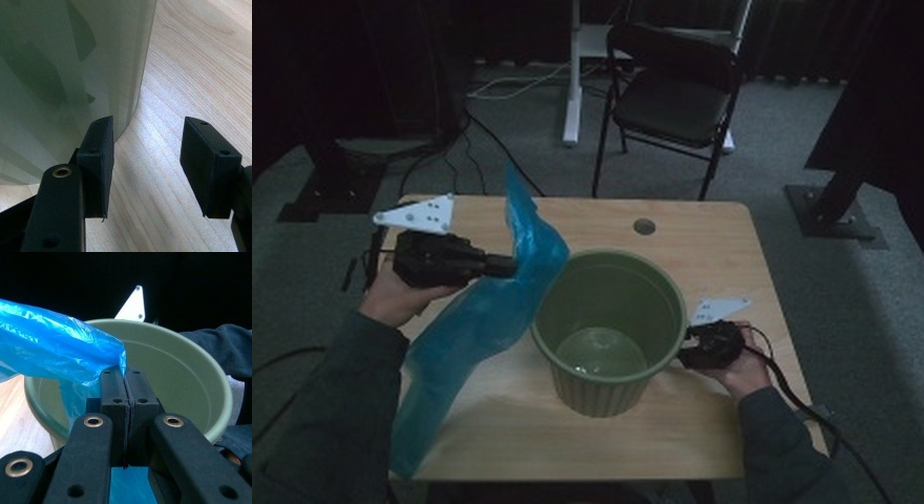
> Distance of the spot at pixel (35, 267) from the lens? Answer in centimeters. Answer in a sentence.
I'd say 121.9 centimeters.
> Who's farther from the camera here, the spot at pixel (236, 457) or the spot at pixel (144, 363)? Tell me briefly.
Looks like the spot at pixel (236, 457).
> Measure how far the spot at pixel (50, 388) and the spot at pixel (214, 264) are from each other. Answer in centimeters. Answer in a sentence.
It comes to 110.6 centimeters.
> What distance separates the spot at pixel (50, 388) from the camera? Answer in centimeters. Answer in a sentence.
It's roughly 26.1 centimeters from the lens.
